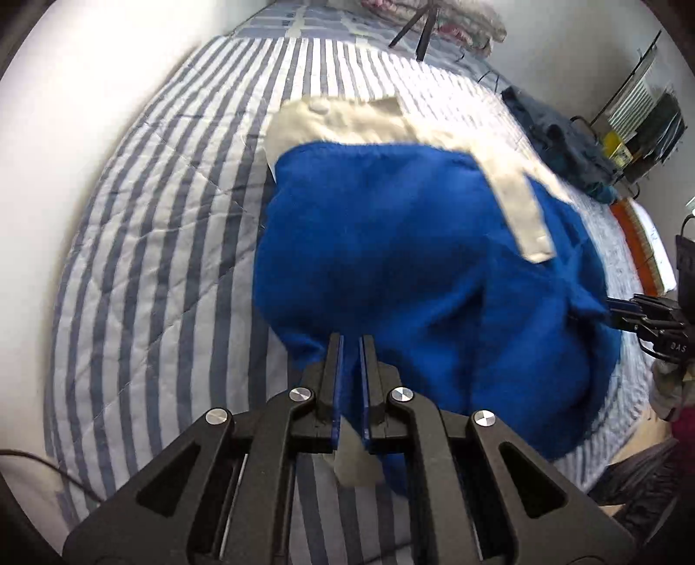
Query: So which is further, pixel (x=481, y=90) or pixel (x=391, y=402)? Reply in plain English.
Result: Probably pixel (x=481, y=90).
Query: Estimate the distance between the camera and pixel (x=526, y=174). Reply in plain English.
Result: Close to 7.5 inches.
Query: Straight-line distance, pixel (x=526, y=174) to pixel (x=447, y=76)? Reply in plain English.
Result: Around 15.8 inches.
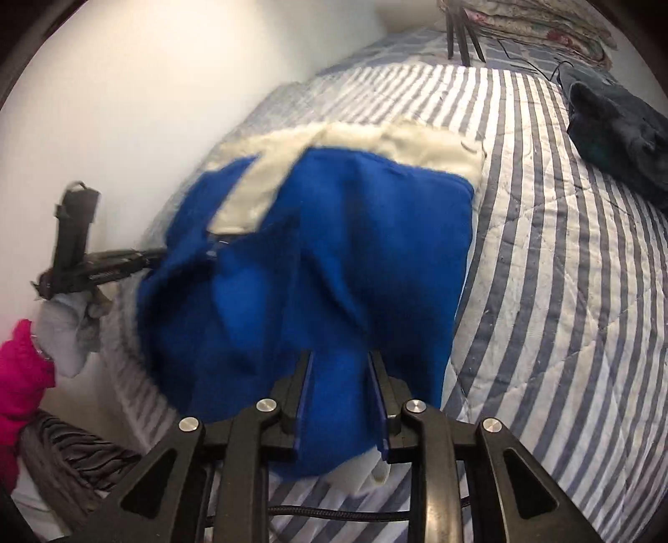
Query: So which is further, pixel (x=212, y=82) or pixel (x=263, y=310)? Reply in plain English.
Result: Probably pixel (x=212, y=82).
Query: Estimate the distance between the camera and pixel (x=306, y=119). Reply in plain English.
Result: Close to 13.4 inches.
Query: Straight-line distance, pixel (x=306, y=119) to pixel (x=263, y=310)? Reply in plain English.
Result: Around 13.4 inches.
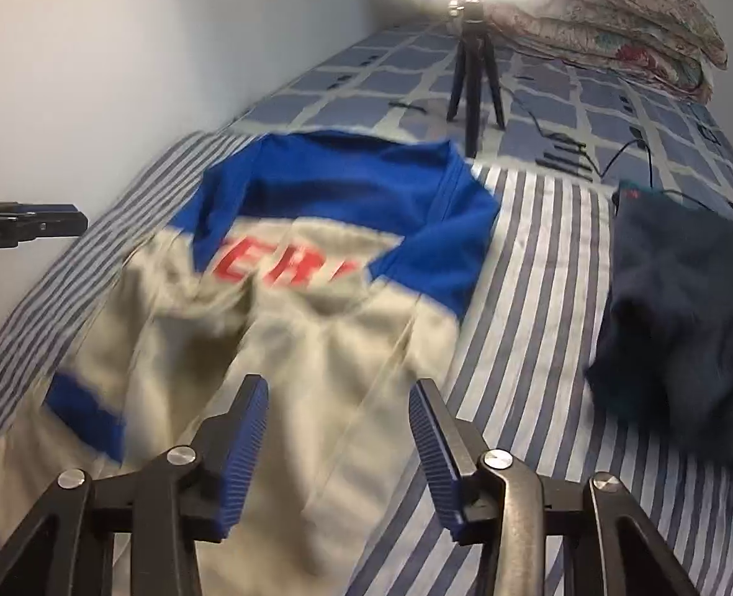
Query: So which is further, pixel (x=582, y=247) or pixel (x=408, y=113)? Reply in plain English.
Result: Probably pixel (x=408, y=113).
Query: Estimate the distance between the camera and pixel (x=367, y=458). Reply in plain English.
Result: Close to 8.2 inches.
Query: Straight-line distance, pixel (x=492, y=110) to pixel (x=408, y=113)? Reply in plain English.
Result: Around 5.5 inches.
